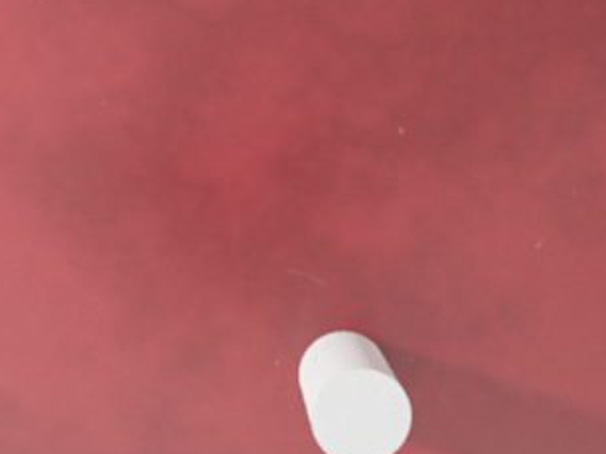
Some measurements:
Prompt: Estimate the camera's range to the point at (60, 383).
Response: 31.6 cm.

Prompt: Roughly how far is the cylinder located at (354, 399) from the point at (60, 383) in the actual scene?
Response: 9.8 cm.

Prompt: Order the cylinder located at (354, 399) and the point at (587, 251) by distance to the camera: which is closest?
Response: The cylinder located at (354, 399).

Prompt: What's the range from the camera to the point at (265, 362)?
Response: 32.0 cm.

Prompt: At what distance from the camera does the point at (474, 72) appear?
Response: 31.3 cm.

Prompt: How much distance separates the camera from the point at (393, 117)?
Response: 31.2 cm.

